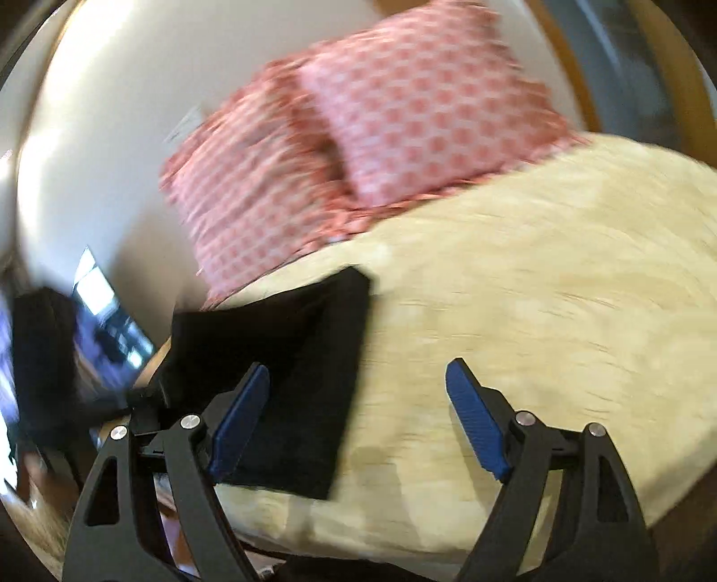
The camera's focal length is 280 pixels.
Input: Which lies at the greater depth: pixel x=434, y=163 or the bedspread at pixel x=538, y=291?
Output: Pixel x=434, y=163
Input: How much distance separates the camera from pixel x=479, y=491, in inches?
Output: 3 in
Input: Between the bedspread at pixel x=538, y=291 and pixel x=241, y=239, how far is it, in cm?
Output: 56 cm
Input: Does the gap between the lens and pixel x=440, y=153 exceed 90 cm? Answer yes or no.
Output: No
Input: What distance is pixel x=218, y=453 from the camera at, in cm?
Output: 6 cm
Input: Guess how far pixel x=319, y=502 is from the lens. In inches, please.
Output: 4 in
